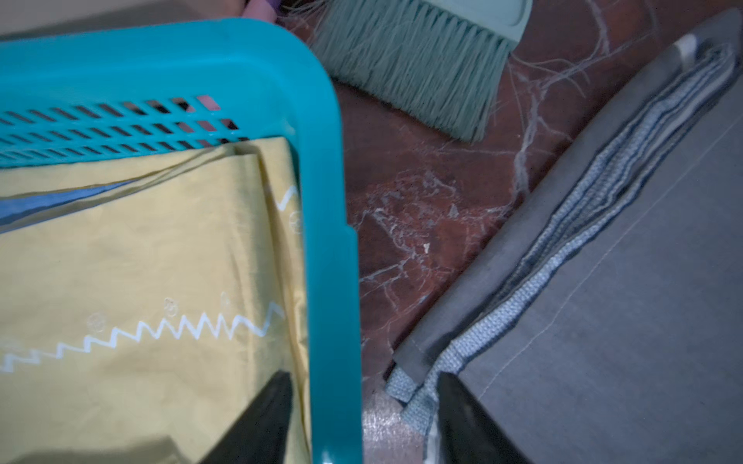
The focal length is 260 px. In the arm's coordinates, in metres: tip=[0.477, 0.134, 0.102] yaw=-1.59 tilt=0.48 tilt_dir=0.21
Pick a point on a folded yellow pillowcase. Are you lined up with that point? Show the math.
Folded yellow pillowcase: pixel (141, 257)
Going straight down, the gripper lands at: (365, 382)
Gap right in the image: about -0.130 m
Gap up in the image: about 0.038 m
Image right, in the arm's axes = (cos(yaw), sin(yaw)) = (cos(-1.59), sin(-1.59)) = (-0.019, -1.000)
Image up, in the arm's axes = (-sin(yaw), cos(yaw)) = (1.000, -0.019)
Move = gap right * image right + gap up * image up = -0.130 * (-0.019, -1.000) + 0.038 * (1.000, -0.019) = (0.040, 0.129) m
Target = tip + move = (0.477, 0.134) + (0.040, 0.129) = (0.517, 0.263) m
Distance to move = sqrt(0.040^2 + 0.129^2) = 0.135 m
Lined up (within 0.02 m)? 0.135 >= 0.02, so no
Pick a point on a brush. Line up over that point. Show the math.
Brush: pixel (410, 68)
Going straight down, the gripper lands at: (365, 382)
Gap right in the image: about 0.019 m
Gap up in the image: about 0.153 m
Image right, in the arm's axes = (cos(yaw), sin(yaw)) = (cos(-1.59), sin(-1.59)) = (-0.019, -1.000)
Image up, in the arm's axes = (-sin(yaw), cos(yaw)) = (1.000, -0.019)
Move = gap right * image right + gap up * image up = 0.019 * (-0.019, -1.000) + 0.153 * (1.000, -0.019) = (0.153, -0.022) m
Target = tip + move = (0.477, 0.134) + (0.153, -0.022) = (0.630, 0.112) m
Distance to move = sqrt(0.153^2 + (-0.022)^2) = 0.155 m
Lined up before the move (within 0.02 m)? 0.155 >= 0.02, so no
